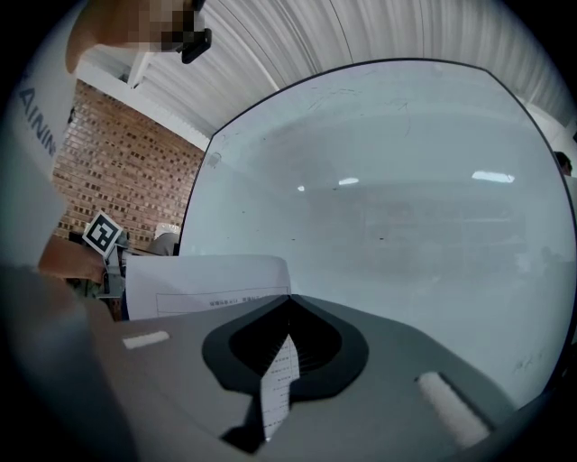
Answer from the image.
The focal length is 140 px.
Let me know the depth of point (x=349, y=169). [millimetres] I'd say 185 mm.
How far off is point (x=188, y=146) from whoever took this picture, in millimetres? Somewhere near 1413 mm.
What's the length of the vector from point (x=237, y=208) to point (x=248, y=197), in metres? I get 0.039 m.
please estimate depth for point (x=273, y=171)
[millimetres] I'd say 268 mm.
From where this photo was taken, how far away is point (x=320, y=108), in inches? It's about 9.7 in away.
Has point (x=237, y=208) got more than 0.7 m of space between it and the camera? no
